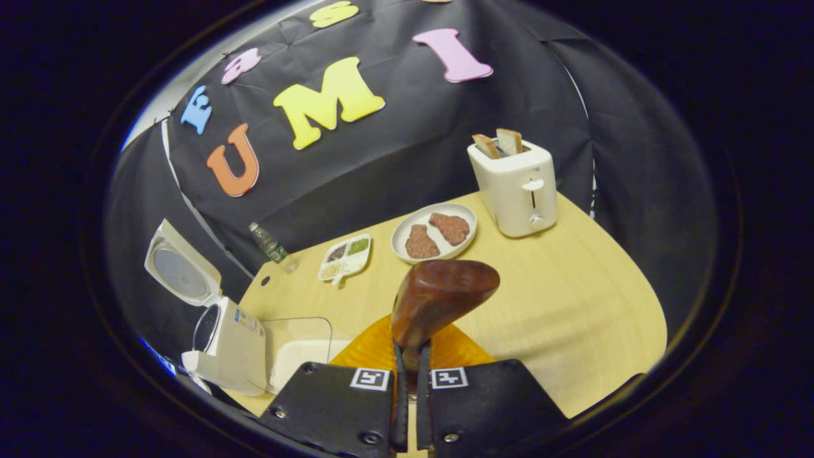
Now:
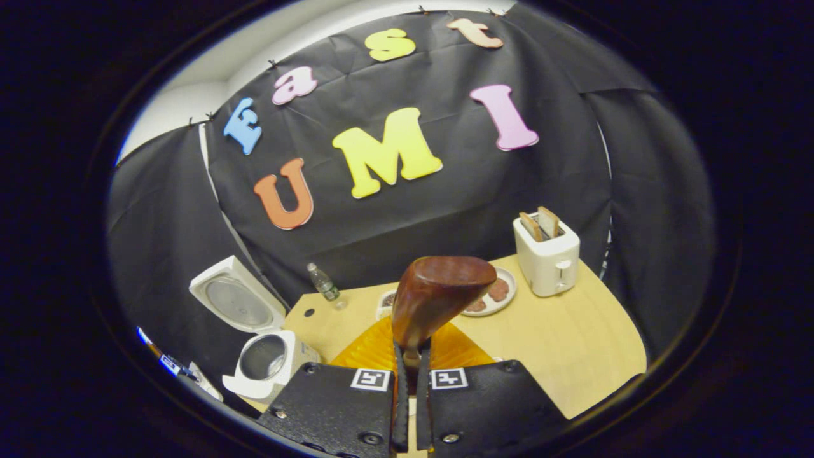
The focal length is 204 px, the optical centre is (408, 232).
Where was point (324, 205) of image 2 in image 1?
[269, 163]
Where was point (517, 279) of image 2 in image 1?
[480, 216]
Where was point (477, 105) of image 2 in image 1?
[420, 47]
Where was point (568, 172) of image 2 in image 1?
[536, 106]
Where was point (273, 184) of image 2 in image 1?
[222, 154]
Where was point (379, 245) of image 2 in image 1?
[325, 197]
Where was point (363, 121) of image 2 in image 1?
[302, 77]
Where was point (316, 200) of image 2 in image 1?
[261, 160]
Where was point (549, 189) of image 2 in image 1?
[514, 123]
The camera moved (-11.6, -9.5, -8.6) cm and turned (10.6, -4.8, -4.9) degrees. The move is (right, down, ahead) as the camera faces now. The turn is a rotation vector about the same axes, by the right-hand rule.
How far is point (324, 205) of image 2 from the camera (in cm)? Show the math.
Match in image 1: (269, 163)
Lens distortion: too large to triangulate
Depth: about 79.2 cm
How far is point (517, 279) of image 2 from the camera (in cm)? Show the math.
Match in image 1: (480, 216)
Lens distortion: too large to triangulate
Depth: about 52.5 cm
